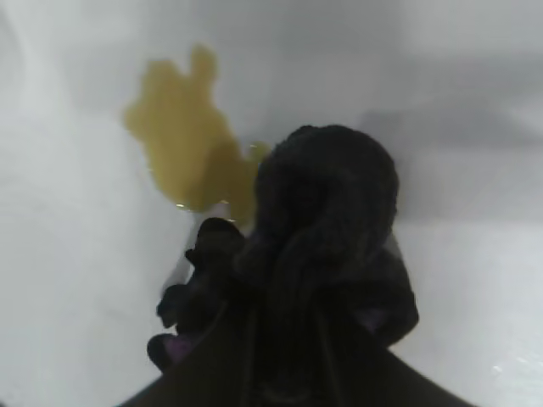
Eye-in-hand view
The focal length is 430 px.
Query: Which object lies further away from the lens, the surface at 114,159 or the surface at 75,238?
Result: the surface at 75,238
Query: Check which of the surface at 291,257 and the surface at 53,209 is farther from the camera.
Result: the surface at 53,209
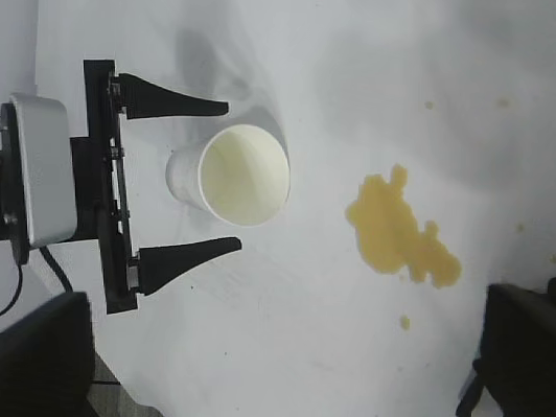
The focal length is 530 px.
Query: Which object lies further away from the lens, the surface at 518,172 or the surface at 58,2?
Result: the surface at 58,2
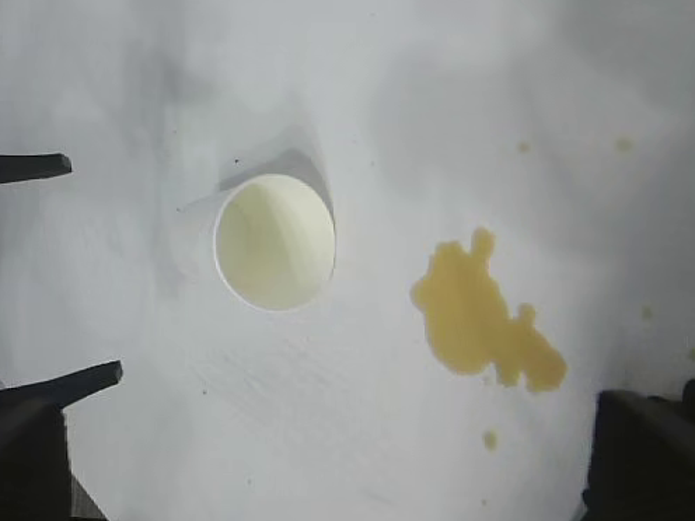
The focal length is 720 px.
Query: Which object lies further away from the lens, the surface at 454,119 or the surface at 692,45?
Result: the surface at 454,119
